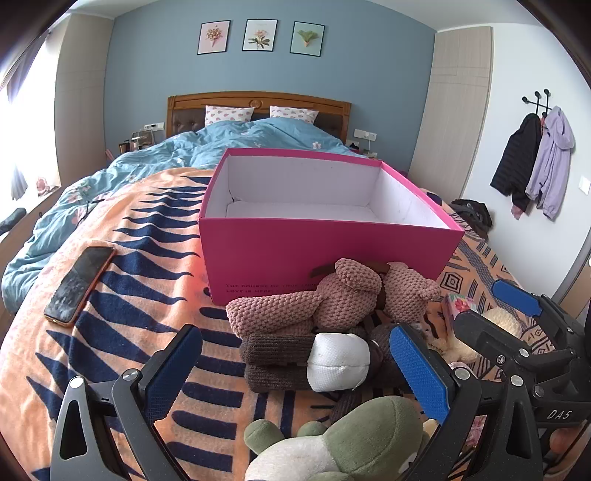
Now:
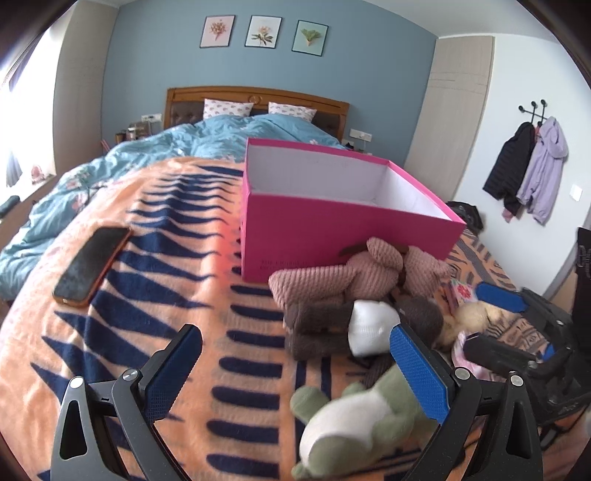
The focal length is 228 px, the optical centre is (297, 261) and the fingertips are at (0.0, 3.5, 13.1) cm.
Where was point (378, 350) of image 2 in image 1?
[340, 388]
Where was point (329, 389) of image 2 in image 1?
[290, 422]
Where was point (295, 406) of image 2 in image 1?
[246, 439]
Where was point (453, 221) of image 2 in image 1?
[450, 229]
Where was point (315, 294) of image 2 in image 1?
[272, 323]
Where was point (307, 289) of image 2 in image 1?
[263, 319]
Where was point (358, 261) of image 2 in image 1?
[326, 286]
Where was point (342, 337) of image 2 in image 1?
[301, 371]
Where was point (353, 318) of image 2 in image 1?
[313, 352]
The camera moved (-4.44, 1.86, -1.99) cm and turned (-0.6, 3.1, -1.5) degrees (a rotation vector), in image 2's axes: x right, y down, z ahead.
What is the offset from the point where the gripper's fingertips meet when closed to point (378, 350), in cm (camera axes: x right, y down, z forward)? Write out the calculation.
Match in image 1: (340, 388)
Lens distortion: large, but it has little effect on this depth
With the camera's turn undone = (340, 388) rotated by (0.6, -3.1, 1.5) degrees = (324, 385)
Parallax in x = 324 − 378 = -54 px
Pixels from centre = 324 − 297 = 27 px
Depth = (focal length × move right − pixels from centre × move ahead) ÷ parallax = (228 × (-4.44) − 27 × (-1.99)) ÷ (-54) = (-1012.32 − (-53.73)) ÷ (-54) = -958.59 ÷ (-54) = 17.8 cm
Right of the camera ≈ 7.0 cm
Down from the camera ≈ 7.7 cm
Offset = (right, down, depth) − fingertips = (7.0, 7.7, 17.8) − (0.0, 3.5, 13.1) = (7.0, 4.2, 4.7) cm
Between the fingers? no
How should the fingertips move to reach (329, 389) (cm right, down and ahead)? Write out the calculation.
Match in image 1: (290, 422)
Lens distortion: too large to triangulate
Estimated depth ≈ 17.1 cm
Right of the camera ≈ 2.8 cm
Down from the camera ≈ 10.9 cm
Offset = (right, down, depth) − fingertips = (2.8, 10.9, 17.1) − (0.0, 3.5, 13.1) = (2.8, 7.4, 4.0) cm
Between the fingers? no
